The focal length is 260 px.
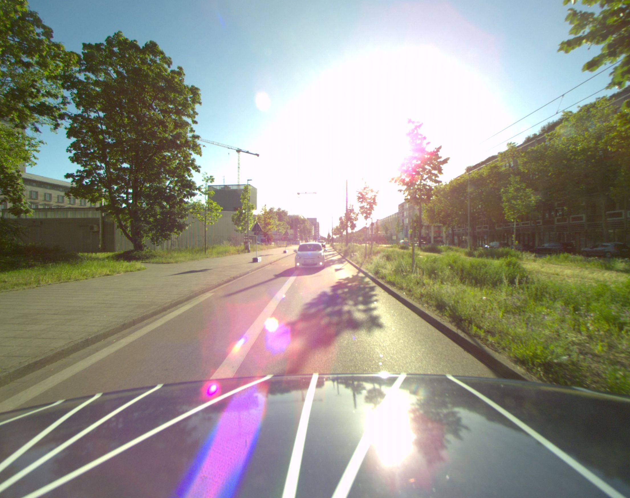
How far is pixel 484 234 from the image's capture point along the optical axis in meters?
62.4

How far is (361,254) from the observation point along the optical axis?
21939mm

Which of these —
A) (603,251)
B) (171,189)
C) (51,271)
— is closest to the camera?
(51,271)

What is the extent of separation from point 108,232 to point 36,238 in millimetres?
7291

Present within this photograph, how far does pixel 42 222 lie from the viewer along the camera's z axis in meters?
23.6

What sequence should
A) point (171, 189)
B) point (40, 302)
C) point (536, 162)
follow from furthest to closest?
point (536, 162)
point (171, 189)
point (40, 302)

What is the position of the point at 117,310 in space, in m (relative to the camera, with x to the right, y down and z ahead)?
(-4.61, 1.44, 6.10)

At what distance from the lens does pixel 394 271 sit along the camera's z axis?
10.2m

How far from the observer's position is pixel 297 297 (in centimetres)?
775

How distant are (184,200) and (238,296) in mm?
15953

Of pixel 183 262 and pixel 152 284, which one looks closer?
pixel 152 284

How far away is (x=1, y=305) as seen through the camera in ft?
20.8

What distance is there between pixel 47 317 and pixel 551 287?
12.2 meters

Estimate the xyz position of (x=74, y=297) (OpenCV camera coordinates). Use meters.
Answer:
(-6.80, 1.36, 7.40)

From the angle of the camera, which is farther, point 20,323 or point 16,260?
point 16,260

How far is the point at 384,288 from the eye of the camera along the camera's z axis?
8.23m

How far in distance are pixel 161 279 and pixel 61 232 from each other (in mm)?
21068

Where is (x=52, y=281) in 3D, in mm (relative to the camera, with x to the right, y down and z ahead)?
(-9345, 1172, 9299)

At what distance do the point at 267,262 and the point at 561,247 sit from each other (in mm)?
36011

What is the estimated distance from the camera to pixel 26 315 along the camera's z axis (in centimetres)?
561

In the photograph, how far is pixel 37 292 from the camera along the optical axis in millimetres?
7855

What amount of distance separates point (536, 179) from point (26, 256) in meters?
54.2

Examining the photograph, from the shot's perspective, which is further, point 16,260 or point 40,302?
point 16,260
